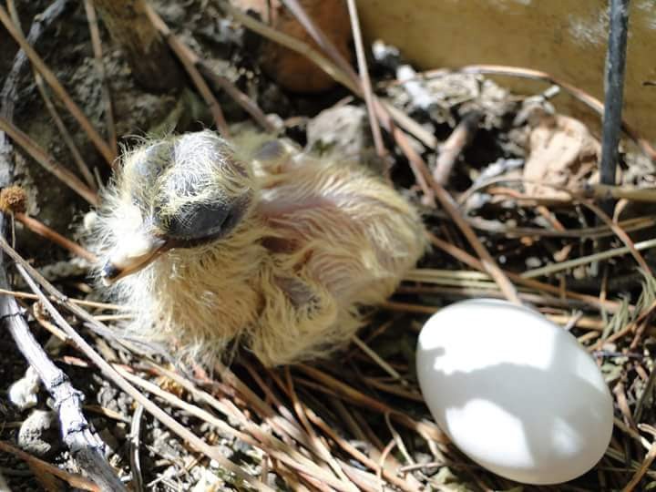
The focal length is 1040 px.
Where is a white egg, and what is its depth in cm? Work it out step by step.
Location: (515, 392)
Edges: (429, 321), (599, 459)
Span in the image = sqrt((599 - 429)^2 + (459 - 321)^2) = 219 px
Actual span: about 3.0 cm
Depth = focal length * actual span / span in the image = 1040 * 3.0 / 219 = 14.2 cm
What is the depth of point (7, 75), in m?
0.167
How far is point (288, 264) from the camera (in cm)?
15.8
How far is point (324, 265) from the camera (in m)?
0.160
